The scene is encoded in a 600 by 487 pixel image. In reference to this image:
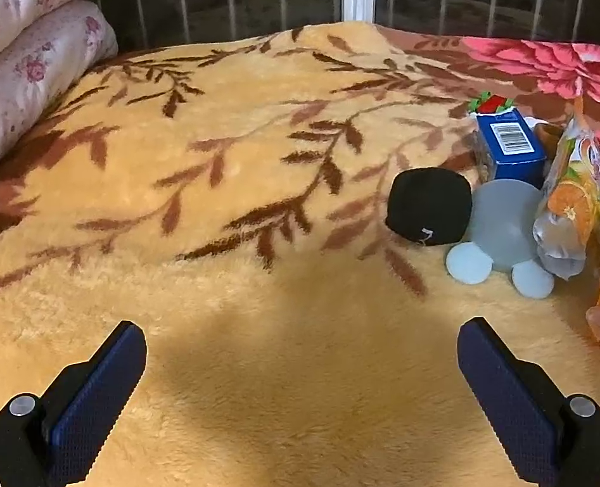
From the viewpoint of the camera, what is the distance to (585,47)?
0.540 meters

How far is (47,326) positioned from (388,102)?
0.412 metres

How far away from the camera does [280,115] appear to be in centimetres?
40.5

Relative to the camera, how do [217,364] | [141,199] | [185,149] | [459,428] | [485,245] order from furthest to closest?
[185,149]
[141,199]
[485,245]
[217,364]
[459,428]

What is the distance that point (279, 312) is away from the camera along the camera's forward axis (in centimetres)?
21.9

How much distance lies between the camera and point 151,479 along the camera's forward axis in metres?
0.147

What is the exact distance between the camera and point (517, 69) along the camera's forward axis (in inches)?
20.47

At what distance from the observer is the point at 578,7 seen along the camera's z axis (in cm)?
57.8

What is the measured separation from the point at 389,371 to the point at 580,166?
177 mm

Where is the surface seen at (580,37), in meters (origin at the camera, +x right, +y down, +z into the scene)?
(0.644, -0.458, 0.627)

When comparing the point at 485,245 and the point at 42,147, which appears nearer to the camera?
the point at 485,245

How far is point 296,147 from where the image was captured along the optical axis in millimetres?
354

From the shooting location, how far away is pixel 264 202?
0.309 m

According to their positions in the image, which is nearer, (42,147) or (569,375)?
(569,375)

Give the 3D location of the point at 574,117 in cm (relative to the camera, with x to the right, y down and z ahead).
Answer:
(20.6, -9.1, 22.8)

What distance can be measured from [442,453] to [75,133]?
461mm

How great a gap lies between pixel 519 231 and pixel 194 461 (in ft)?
0.786

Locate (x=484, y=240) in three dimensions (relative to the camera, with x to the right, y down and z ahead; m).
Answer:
(0.126, -0.001, 0.246)

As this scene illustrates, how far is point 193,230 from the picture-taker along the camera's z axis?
289 mm

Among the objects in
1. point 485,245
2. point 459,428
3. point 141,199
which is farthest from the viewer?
point 141,199

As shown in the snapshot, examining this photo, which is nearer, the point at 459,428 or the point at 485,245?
the point at 459,428

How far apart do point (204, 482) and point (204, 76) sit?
1.616 feet

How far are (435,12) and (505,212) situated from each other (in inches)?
25.06
